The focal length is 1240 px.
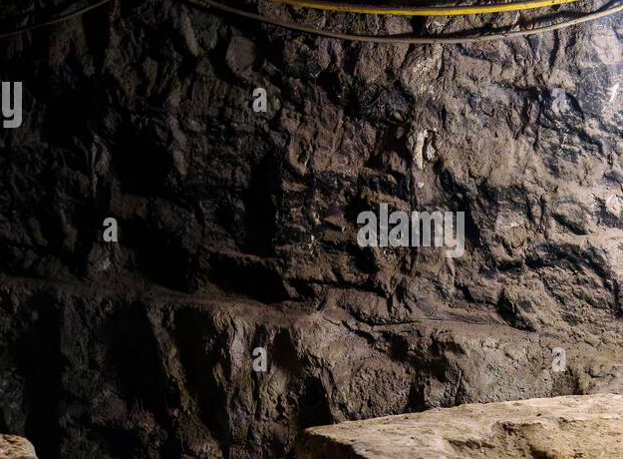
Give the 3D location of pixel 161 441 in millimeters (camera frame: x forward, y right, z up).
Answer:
(5295, -630, -897)

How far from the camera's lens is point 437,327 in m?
5.22

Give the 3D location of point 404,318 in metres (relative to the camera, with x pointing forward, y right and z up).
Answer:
(5.27, 0.39, -0.38)

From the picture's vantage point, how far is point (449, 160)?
5.21m

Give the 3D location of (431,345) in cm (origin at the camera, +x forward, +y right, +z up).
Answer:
(520, 50, -49)

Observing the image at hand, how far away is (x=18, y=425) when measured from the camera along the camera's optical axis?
17.5 ft

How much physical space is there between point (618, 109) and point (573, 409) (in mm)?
1369

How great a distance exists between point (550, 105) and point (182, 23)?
1.55 metres

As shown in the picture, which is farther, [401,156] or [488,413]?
[401,156]

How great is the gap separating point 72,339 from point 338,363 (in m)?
1.13

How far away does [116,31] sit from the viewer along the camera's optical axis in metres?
5.21

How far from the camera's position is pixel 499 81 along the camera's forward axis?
203 inches

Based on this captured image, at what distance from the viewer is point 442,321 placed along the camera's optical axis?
17.2 feet

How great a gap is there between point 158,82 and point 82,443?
5.10ft

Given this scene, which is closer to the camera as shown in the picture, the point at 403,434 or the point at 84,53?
the point at 403,434

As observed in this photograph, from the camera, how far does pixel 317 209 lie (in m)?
5.26

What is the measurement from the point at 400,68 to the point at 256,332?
4.10 feet

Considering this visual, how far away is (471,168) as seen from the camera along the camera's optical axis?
17.1 ft

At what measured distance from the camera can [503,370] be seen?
5.15 meters

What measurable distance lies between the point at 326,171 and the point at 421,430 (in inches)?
57.6
